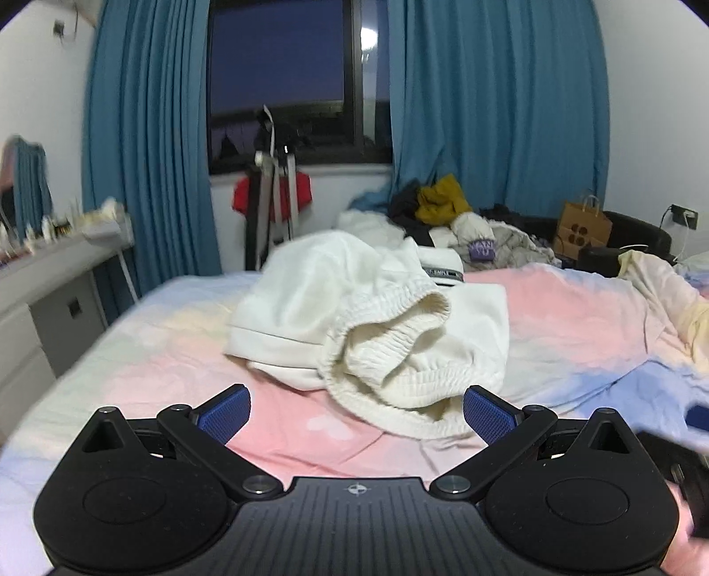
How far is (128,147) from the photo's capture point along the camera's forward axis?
135.1cm

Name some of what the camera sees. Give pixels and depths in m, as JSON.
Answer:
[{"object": "ribbed elastic waistband", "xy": [372, 324], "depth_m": 0.395}, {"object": "brown paper bag", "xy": [583, 228], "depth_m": 1.430}]

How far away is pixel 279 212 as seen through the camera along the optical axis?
149.3 centimetres

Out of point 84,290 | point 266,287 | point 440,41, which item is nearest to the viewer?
point 266,287

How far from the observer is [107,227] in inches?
47.67

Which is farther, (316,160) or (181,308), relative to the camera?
(316,160)

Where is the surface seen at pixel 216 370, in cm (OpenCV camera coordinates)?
(-19.7, 8.8, 42.1)

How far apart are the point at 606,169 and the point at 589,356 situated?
1879mm

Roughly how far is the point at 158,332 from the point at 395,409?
0.407 meters

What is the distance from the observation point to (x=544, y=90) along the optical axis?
135.5cm

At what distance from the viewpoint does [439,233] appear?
1242 mm

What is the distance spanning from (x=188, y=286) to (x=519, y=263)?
1161mm

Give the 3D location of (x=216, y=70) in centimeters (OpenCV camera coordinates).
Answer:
(-85.0, -140.9, 145.0)

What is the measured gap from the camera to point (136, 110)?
1.287 m

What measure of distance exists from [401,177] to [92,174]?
5.944ft

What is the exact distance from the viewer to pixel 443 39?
49.18 inches

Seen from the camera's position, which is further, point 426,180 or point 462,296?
point 426,180

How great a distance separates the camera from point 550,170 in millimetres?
1574
